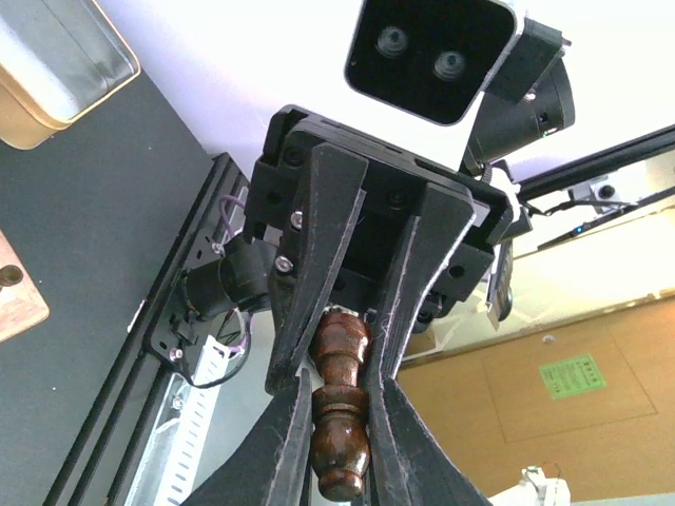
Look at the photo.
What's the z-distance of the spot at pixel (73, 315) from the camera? Maybe 14.3 inches.
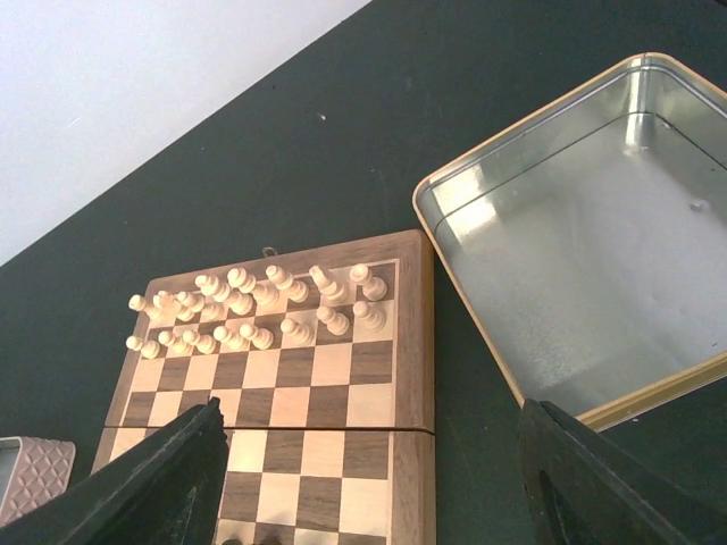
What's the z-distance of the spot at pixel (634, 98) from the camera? Maybe 11.9 inches.
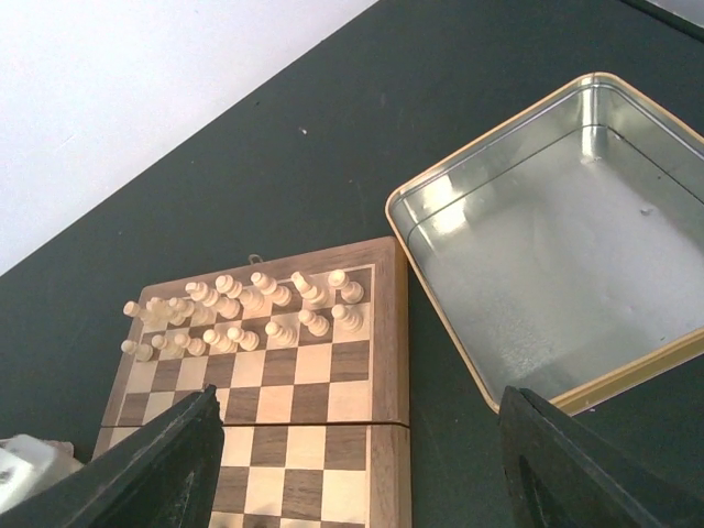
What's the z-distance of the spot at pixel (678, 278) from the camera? Maybe 10.5 inches.
